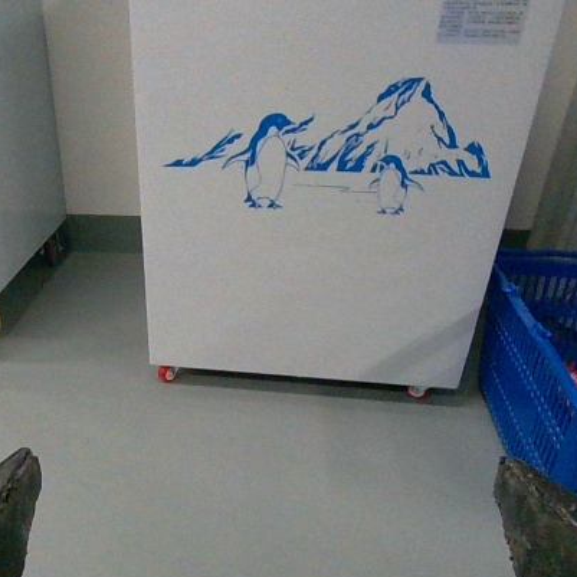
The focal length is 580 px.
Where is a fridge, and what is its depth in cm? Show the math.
Position in the image: (331, 189)
Edge pixels: (140, 194), (511, 194)
Span in pixels = 511 - 140 = 371 px
True span ≈ 48.4 cm
Distance from the camera = focal length × true span / span in pixels = 580 × 48.4 / 371 = 75.7 cm
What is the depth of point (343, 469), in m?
0.821
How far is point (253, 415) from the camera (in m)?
0.908
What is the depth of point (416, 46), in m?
0.656
